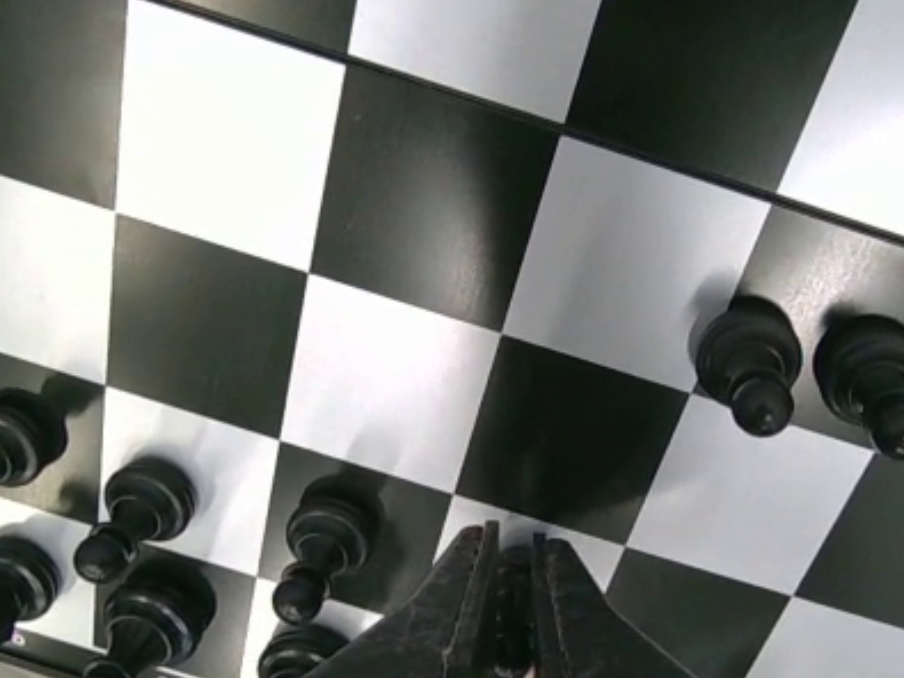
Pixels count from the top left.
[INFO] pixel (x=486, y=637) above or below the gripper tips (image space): below
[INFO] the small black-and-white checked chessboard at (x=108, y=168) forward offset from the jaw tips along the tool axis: 37 mm
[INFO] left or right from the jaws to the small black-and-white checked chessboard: left
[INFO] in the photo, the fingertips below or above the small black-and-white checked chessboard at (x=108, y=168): below
